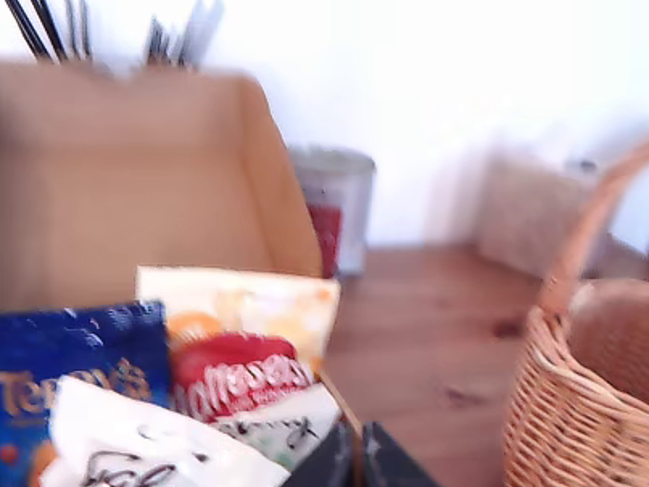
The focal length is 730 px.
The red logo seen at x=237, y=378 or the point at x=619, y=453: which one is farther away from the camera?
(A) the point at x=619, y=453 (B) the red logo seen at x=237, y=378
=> B
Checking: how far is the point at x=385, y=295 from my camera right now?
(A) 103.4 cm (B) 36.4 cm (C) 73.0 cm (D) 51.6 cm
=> C
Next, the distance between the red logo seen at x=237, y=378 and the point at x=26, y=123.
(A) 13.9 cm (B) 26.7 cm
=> B
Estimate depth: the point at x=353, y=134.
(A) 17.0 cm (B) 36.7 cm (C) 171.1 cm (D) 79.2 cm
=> D
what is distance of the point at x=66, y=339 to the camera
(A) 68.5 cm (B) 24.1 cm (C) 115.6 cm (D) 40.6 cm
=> D
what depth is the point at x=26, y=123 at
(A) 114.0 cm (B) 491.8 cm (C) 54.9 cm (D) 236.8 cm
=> C
